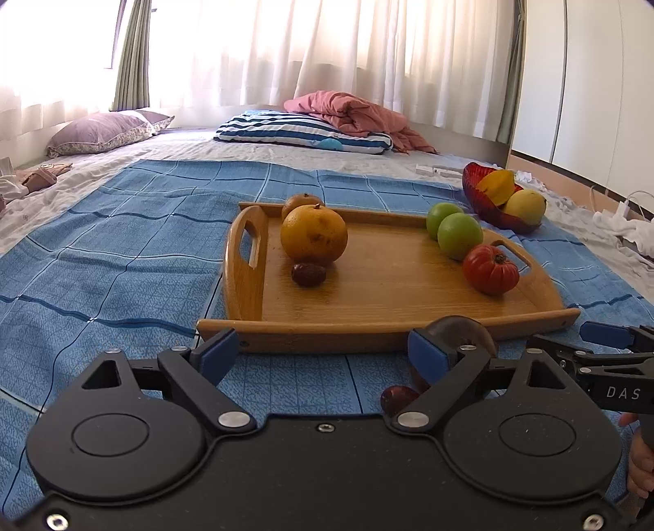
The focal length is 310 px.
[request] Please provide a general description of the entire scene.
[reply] A wooden tray holding several fruit-like items rests on a bed in a bright room with curtained windows. Pillows and a folded pink fabric lie towards the back of the bed, and a red bowl with yellow items sits beyond the tray. Black robotic gripper hardware occupies the foreground.
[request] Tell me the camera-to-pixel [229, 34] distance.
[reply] Approximately 128.7cm
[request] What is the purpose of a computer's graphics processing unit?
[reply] A graphics processing unit performs many calculations in parallel, chiefly to render images and video.
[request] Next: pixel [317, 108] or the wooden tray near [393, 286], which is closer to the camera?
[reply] The wooden tray near [393, 286]
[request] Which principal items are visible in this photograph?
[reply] Tray, assorted fruit, red bowl, pillows, bedding, curtains, cabinets, robotic gripper
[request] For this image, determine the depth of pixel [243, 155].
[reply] Approximately 87.7cm
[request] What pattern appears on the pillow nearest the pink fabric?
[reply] Dark blue and white stripes
